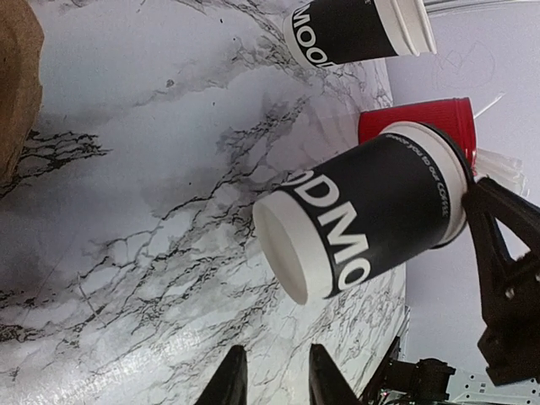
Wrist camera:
1. What's the depth to the spot at (50, 355)? [centimetres]
8.9 centimetres
2. What's the depth to the spot at (288, 362)? [centimetres]
22.9 centimetres
3. What's the depth to the spot at (166, 244)? [centimetres]
14.5 centimetres
